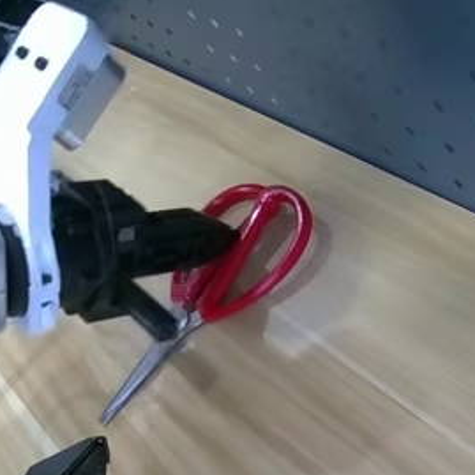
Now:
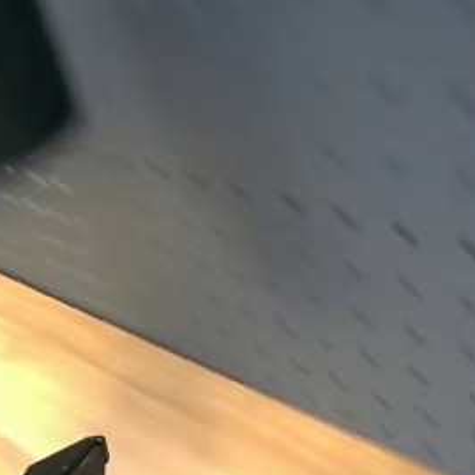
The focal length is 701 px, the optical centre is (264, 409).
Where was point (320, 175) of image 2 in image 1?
out of view
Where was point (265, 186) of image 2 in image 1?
out of view
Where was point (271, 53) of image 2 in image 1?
out of view
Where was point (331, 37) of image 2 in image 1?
out of view
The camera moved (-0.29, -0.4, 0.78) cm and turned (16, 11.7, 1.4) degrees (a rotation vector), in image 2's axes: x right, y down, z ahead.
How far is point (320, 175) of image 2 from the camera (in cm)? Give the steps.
Same point in image 1: out of view, so can't triangulate
Depth by eye: about 23.2 cm
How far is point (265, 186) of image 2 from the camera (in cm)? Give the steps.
Same point in image 1: out of view, so can't triangulate
Depth by eye: about 25.2 cm
